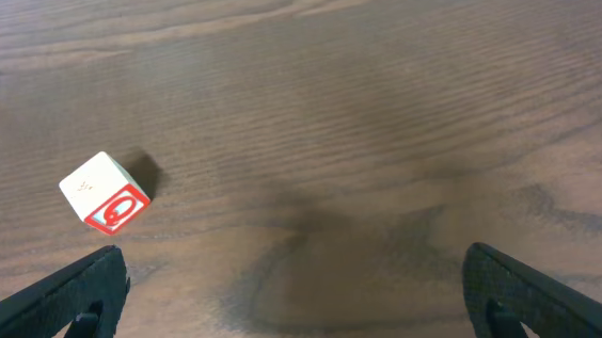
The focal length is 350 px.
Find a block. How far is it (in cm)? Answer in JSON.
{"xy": [106, 197], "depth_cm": 18.7}
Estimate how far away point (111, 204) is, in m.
0.190
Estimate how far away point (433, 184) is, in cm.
20.1
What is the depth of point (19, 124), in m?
0.255
